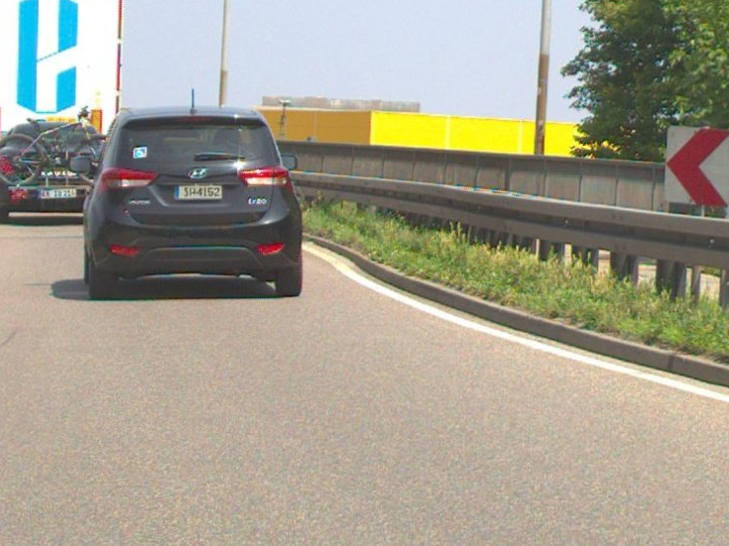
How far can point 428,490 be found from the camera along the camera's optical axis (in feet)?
45.5

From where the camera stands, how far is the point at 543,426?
54.7 ft

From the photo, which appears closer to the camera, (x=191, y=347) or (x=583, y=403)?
(x=583, y=403)

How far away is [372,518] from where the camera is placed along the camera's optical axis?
504 inches

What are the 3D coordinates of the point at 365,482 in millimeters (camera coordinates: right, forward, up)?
(5, 14146, -861)

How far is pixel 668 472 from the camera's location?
14.5m

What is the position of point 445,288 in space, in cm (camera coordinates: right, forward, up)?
(68, 2832, -13)

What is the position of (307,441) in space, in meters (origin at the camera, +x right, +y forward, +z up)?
(-0.26, 15.91, -0.78)

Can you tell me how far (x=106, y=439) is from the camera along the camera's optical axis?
15.9 m

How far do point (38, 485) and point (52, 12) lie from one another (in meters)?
43.9

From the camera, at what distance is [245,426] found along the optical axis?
16.7 meters

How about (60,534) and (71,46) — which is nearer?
(60,534)

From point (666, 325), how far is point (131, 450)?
6442 mm

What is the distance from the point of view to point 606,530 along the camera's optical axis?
492 inches

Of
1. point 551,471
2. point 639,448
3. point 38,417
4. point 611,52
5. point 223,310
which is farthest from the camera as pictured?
point 611,52

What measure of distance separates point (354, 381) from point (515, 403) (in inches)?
67.2

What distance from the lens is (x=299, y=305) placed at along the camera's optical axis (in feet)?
88.1

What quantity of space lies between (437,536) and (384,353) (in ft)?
30.9

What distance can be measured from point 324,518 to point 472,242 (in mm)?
18944

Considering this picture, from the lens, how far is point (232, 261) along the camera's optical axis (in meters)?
27.1

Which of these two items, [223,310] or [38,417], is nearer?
[38,417]

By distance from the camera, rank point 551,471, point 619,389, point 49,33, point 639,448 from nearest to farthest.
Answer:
point 551,471
point 639,448
point 619,389
point 49,33

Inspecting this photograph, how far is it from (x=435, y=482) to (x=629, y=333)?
788 cm
